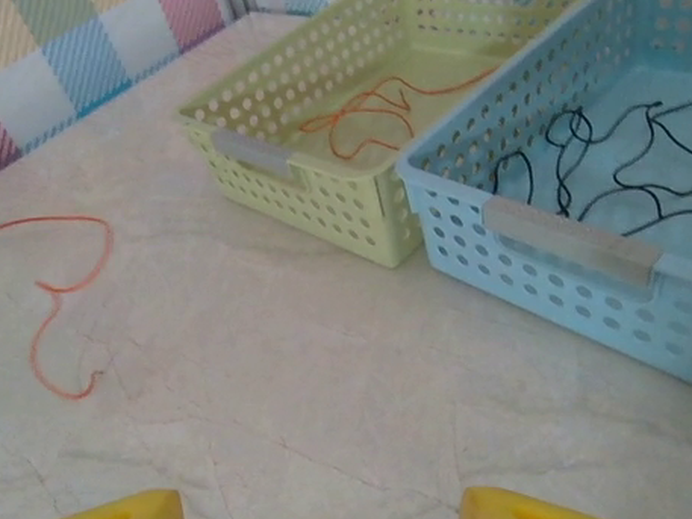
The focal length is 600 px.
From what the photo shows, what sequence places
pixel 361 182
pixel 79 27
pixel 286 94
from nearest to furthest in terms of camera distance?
pixel 361 182
pixel 286 94
pixel 79 27

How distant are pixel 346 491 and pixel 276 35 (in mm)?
613

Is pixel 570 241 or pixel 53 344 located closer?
pixel 570 241

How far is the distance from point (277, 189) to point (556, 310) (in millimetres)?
203

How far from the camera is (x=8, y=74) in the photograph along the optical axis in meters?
0.687

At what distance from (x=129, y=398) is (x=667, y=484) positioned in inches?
11.52

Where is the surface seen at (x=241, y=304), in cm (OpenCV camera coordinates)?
(-7.1, 3.1, 40.1)

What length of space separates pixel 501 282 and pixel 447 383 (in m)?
0.065

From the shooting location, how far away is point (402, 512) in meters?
0.272

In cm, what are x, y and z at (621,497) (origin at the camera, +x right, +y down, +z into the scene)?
(11.9, 10.3, 25.8)

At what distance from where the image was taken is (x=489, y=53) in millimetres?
566

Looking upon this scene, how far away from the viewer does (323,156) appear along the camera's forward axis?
507mm

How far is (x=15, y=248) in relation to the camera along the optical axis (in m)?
0.522

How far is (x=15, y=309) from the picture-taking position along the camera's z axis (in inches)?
17.94

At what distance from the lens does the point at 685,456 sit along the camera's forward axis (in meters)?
0.265

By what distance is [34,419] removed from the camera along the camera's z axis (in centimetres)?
36.4

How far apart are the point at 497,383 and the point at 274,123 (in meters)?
0.314

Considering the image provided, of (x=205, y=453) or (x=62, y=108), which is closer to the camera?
(x=205, y=453)

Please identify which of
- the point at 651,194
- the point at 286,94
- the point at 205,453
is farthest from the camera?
the point at 286,94

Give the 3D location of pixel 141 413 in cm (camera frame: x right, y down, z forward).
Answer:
(-12.4, 9.4, 34.9)

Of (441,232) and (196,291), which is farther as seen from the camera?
(196,291)

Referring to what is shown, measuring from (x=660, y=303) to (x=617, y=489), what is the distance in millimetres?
83

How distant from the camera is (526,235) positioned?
27.8 centimetres
